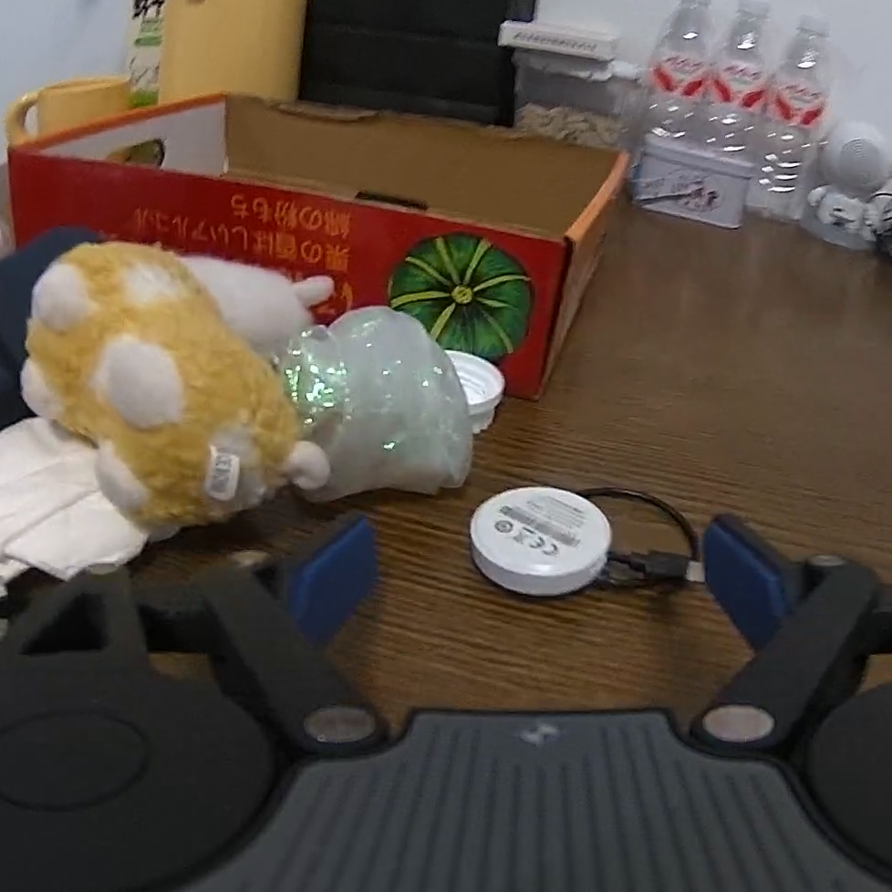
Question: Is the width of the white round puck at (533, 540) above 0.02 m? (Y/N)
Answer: Y.

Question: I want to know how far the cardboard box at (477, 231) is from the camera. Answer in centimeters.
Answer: 24.8 cm.

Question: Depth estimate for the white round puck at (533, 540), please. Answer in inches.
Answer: 7.4 in.

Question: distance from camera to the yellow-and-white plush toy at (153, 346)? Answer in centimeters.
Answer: 14.1 cm.

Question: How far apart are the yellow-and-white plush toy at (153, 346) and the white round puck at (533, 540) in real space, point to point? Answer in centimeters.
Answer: 11.3 cm.

